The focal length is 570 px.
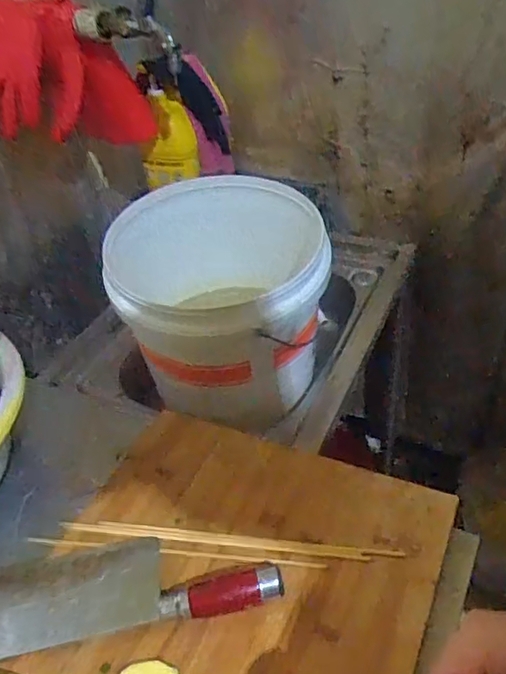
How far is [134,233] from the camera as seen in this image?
101.1 centimetres

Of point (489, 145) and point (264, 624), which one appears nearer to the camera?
point (264, 624)

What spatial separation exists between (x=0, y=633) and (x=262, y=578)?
24.0 centimetres

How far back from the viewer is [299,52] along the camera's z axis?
116.6cm

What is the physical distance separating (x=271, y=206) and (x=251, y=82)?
527 mm

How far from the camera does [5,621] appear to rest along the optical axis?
0.504m

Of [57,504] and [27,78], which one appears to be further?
[27,78]

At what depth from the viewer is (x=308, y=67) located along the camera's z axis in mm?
1196

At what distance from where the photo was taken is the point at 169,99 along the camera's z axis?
107.9cm

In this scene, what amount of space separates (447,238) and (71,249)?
2.488ft

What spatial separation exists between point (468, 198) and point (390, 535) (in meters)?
0.851

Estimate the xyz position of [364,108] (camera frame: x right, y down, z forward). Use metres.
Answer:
(0.251, -0.506, 1.317)

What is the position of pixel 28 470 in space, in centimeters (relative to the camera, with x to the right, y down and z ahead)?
(-26.8, 16.1, 67.9)

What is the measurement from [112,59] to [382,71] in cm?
60.0

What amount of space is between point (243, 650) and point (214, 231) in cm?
69.7

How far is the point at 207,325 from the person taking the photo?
713 mm

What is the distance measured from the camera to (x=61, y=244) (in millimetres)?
1163

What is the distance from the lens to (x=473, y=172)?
114.3 cm

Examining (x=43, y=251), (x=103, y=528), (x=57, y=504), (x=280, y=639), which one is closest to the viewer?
(x=280, y=639)

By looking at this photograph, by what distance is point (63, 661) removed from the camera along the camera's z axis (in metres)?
0.470

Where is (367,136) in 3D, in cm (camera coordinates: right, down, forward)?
(24.9, -42.8, 126.1)

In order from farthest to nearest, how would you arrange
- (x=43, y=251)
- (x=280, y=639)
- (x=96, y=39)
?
(x=43, y=251) > (x=96, y=39) > (x=280, y=639)
